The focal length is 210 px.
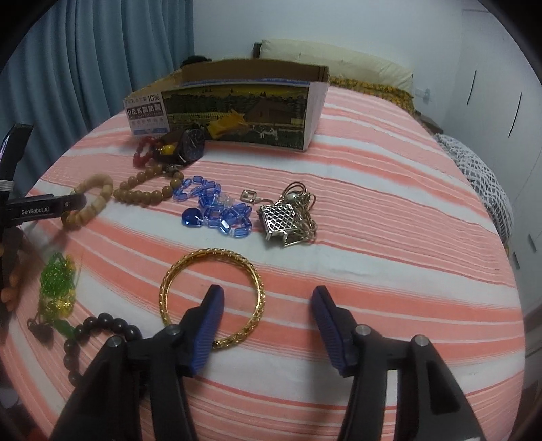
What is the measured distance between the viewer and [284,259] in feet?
0.464

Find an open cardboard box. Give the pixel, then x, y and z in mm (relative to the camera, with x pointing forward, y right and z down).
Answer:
[237, 109], at (206, -33, -143)

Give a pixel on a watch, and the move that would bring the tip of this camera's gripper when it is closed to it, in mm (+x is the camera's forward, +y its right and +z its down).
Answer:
(193,146), offset (80, -83, -136)

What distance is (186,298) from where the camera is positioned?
12.2 centimetres

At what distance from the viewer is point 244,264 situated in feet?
0.442

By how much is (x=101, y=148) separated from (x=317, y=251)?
1.355 ft

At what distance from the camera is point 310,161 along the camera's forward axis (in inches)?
8.59

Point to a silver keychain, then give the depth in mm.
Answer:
(285,217), 150 mm

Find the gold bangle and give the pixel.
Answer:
[190,271]

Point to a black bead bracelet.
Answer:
(95, 329)

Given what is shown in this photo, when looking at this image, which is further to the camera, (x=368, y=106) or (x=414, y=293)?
(x=368, y=106)

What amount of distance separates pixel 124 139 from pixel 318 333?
40.6 cm

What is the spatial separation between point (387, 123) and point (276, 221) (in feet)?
1.259

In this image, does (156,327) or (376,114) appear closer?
(156,327)

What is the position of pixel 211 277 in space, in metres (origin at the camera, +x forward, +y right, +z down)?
(0.132, -0.037, 0.028)

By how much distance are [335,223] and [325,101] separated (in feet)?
1.257

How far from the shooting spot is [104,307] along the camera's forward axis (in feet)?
0.364

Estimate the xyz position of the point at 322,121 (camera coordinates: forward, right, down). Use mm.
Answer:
(299, 93, -185)

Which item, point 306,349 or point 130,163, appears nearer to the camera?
point 306,349

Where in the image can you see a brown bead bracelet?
(149, 193)

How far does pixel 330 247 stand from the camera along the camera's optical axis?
0.484 feet

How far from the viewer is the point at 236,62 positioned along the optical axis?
29.6cm

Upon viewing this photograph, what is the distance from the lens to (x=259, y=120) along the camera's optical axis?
0.212 metres
